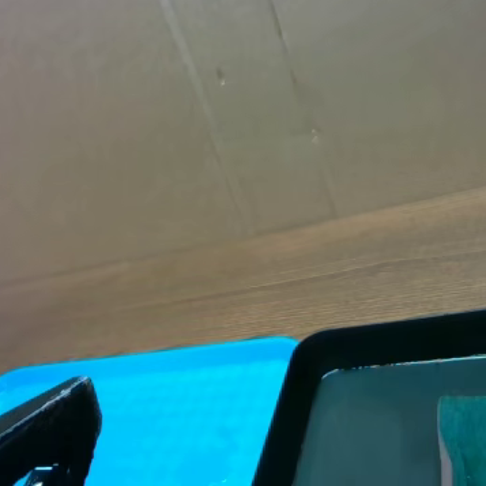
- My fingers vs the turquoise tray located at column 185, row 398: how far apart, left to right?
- Approximately 4.4 inches left.
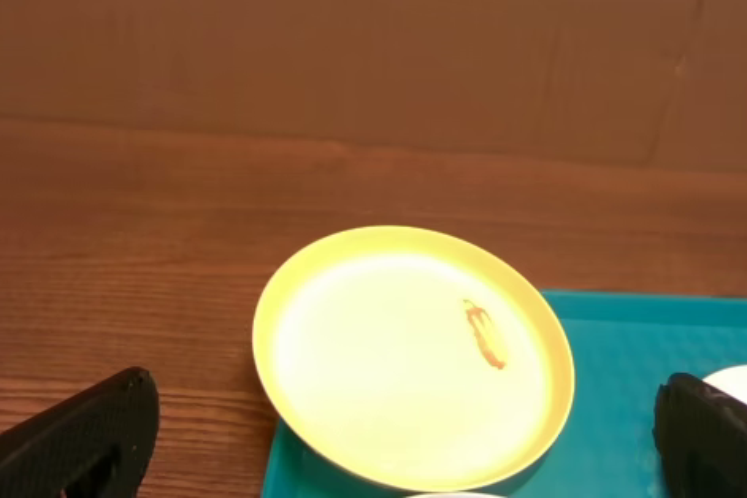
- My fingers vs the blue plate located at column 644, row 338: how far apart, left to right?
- Approximately 6.5 inches right.
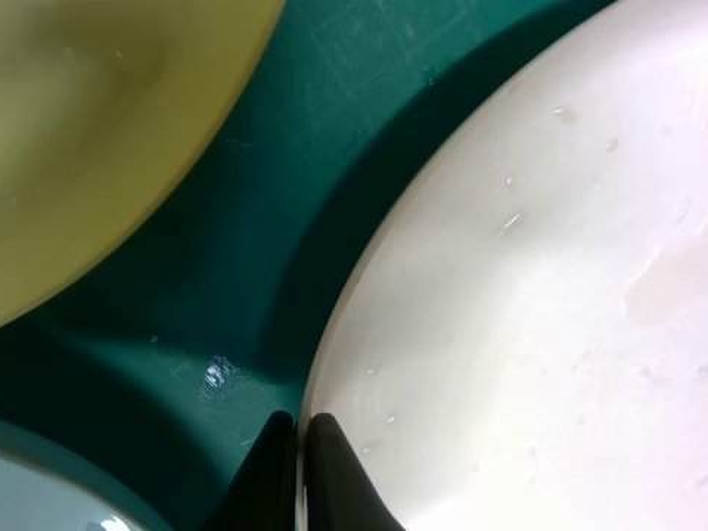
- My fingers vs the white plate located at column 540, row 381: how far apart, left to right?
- Approximately 2.3 inches right.
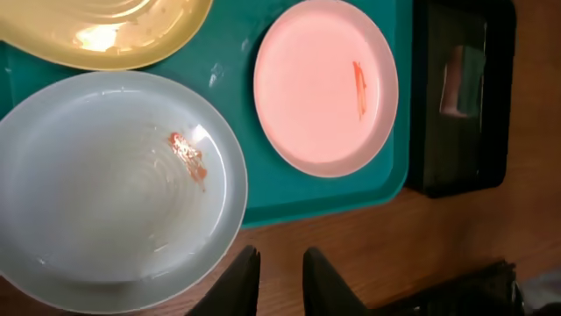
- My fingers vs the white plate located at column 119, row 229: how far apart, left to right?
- Approximately 5.2 inches left.
